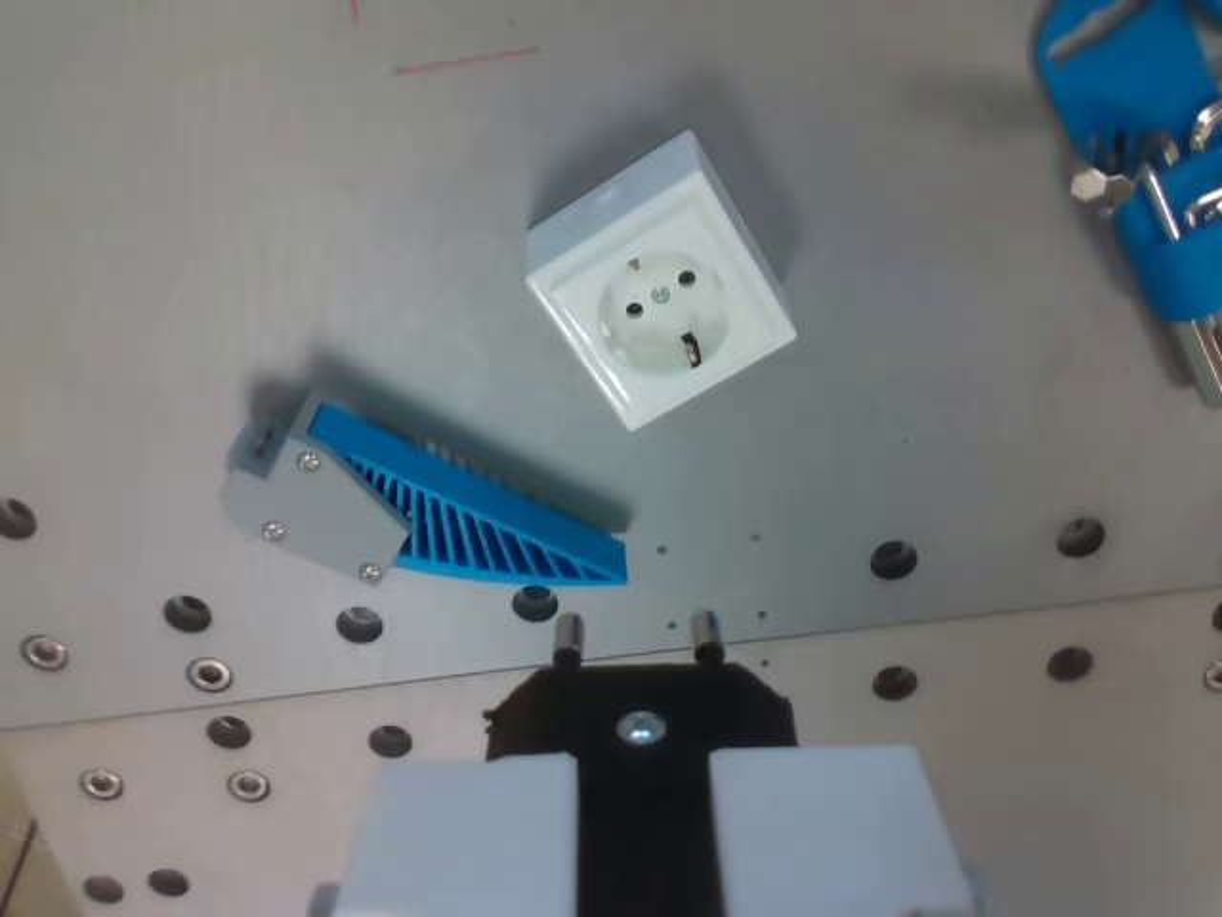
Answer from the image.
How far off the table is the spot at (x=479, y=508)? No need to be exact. 3 cm
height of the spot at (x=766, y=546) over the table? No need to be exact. 0 cm
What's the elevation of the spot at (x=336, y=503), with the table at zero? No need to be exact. 4 cm
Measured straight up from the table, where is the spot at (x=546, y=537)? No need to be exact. 3 cm
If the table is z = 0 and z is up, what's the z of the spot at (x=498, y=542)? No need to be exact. 3 cm
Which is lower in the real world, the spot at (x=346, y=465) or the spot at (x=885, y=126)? The spot at (x=885, y=126)
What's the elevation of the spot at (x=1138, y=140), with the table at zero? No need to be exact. 2 cm
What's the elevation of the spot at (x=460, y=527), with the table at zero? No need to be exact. 3 cm
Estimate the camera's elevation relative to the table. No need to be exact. 37 cm
